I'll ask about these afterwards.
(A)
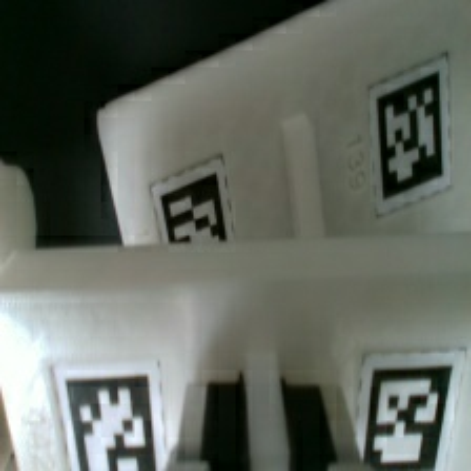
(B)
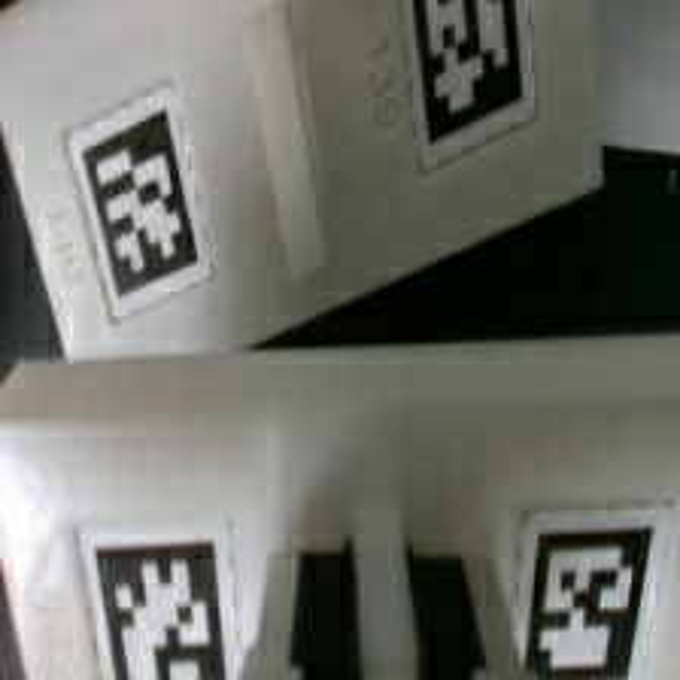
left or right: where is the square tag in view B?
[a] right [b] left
b
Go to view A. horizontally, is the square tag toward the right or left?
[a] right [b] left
a
